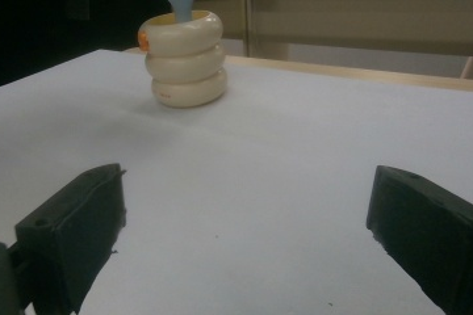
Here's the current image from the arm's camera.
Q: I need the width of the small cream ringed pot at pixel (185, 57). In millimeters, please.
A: From the image, the width of the small cream ringed pot at pixel (185, 57) is estimated at 94mm.
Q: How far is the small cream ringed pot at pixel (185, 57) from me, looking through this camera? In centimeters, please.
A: Looking through the camera, the small cream ringed pot at pixel (185, 57) is about 32.6cm away.
